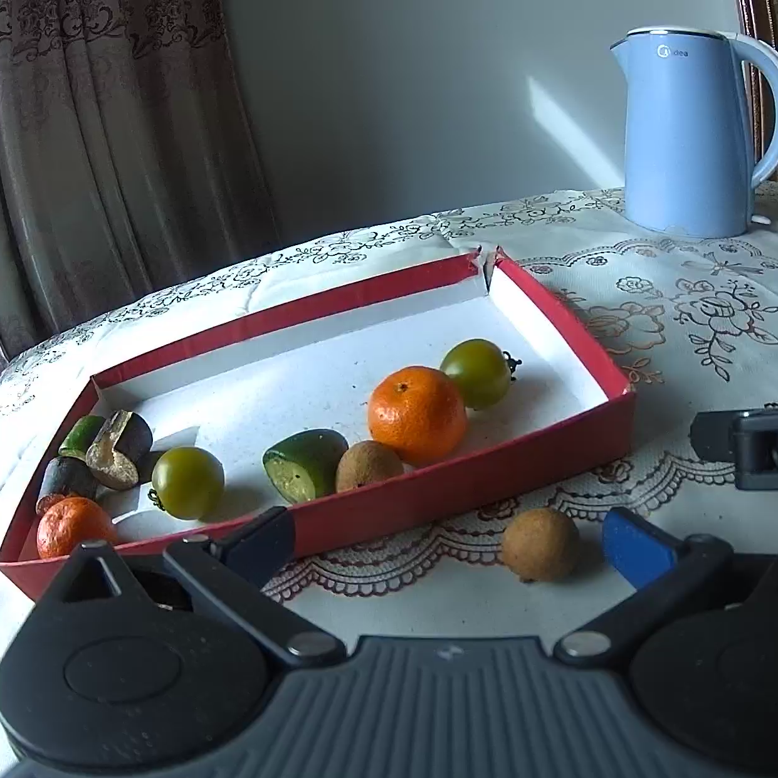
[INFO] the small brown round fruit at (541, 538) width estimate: 0.025 m
